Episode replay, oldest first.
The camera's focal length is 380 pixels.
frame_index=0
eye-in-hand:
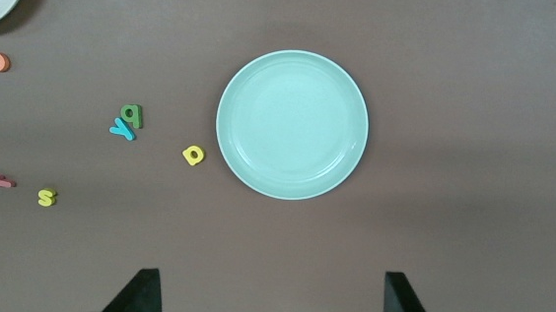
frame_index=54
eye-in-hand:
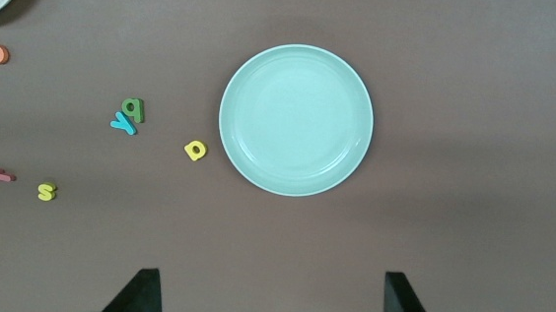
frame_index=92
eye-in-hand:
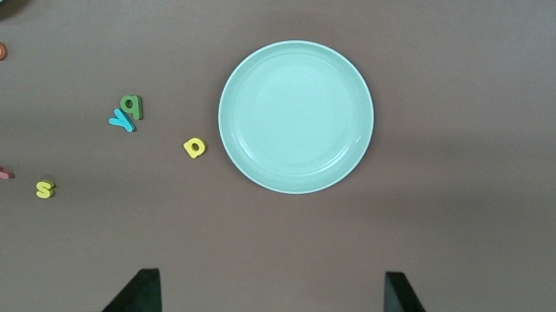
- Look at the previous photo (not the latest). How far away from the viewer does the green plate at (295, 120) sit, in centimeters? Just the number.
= 51.2
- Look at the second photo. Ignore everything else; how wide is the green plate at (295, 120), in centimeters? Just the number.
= 20.0
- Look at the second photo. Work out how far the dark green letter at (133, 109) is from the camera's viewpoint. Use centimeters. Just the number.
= 51.0
